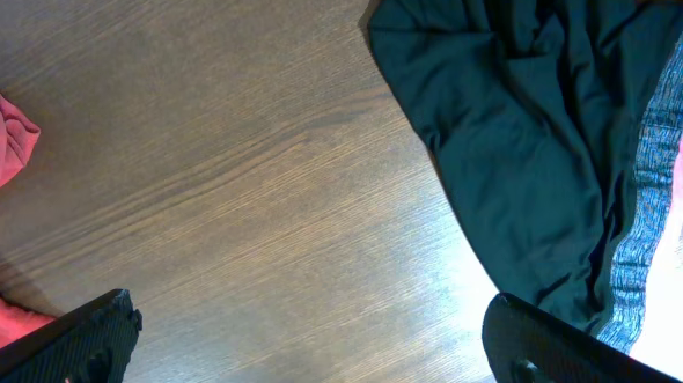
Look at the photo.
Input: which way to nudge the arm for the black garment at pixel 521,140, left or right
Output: Right.
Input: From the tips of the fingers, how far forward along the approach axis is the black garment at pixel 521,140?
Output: 24.7 centimeters.
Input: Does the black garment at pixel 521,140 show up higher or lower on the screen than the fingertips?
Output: Higher.
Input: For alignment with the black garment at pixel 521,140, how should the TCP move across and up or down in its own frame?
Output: Right by 18.8 centimeters; down by 4.1 centimeters.
